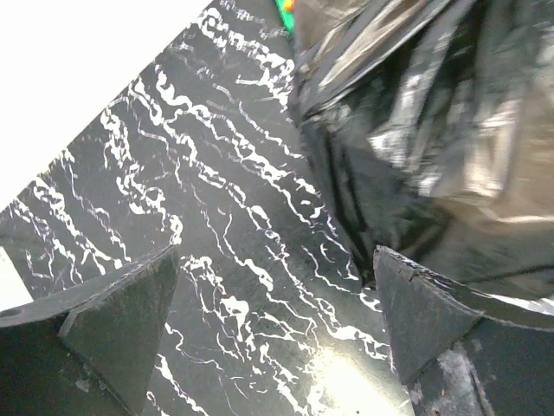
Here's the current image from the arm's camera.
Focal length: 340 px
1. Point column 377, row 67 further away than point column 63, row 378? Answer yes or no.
Yes.
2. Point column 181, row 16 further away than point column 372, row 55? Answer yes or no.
Yes.
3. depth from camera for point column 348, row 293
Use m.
0.412
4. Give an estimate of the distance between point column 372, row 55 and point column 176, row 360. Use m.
0.432
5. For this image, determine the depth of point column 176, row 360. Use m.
0.441
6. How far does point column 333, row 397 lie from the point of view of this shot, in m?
0.388
